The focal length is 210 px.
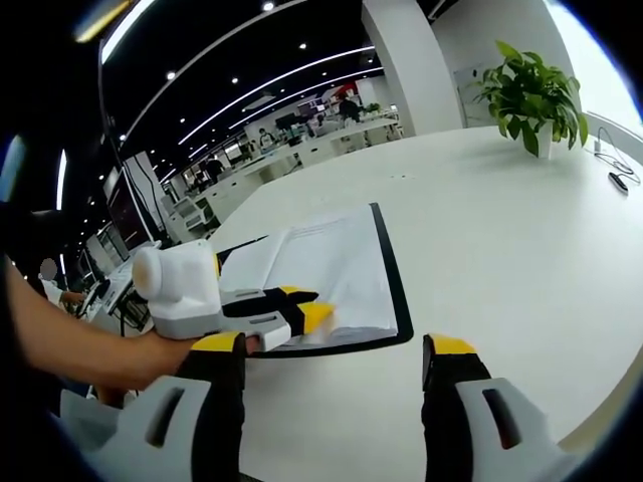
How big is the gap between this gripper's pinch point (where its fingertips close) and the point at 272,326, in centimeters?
7.5

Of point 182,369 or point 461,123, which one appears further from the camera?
point 461,123

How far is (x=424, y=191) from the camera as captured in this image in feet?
1.352

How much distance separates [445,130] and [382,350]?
296.2 centimetres

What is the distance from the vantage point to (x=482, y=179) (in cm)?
36.7

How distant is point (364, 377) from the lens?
16.8cm

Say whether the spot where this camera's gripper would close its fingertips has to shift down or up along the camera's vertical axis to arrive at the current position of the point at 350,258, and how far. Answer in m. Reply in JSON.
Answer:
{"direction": "up", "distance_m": 0.043}

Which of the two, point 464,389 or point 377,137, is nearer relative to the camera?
point 464,389

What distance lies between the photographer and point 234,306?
196 millimetres

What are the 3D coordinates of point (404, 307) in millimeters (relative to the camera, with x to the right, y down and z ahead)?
(81, 68, 214)

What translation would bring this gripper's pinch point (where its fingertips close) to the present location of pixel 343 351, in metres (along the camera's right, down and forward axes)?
(0.010, 0.048, 0.073)

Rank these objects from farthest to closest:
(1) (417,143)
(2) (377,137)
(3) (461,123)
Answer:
1. (2) (377,137)
2. (3) (461,123)
3. (1) (417,143)

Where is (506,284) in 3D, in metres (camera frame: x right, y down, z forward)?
(0.199, 0.044, 0.174)

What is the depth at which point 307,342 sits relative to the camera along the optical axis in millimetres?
211

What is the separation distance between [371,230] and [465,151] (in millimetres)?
512

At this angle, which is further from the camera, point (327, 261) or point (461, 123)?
point (461, 123)

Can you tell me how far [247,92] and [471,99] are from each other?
465.4 cm

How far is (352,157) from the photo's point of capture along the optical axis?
2.992 ft

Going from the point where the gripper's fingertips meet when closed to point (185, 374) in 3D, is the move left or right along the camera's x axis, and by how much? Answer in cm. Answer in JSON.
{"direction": "left", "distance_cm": 8.3}

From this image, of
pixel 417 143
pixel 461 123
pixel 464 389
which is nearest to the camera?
pixel 464 389

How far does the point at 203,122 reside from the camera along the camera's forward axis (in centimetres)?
397.2

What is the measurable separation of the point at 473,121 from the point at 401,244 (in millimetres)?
3484

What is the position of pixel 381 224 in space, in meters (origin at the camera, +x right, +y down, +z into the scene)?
(0.090, -0.037, 0.364)

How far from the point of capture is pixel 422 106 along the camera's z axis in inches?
80.86

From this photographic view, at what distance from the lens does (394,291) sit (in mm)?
238

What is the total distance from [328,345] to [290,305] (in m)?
0.061

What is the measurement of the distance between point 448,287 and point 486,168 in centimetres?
40.9
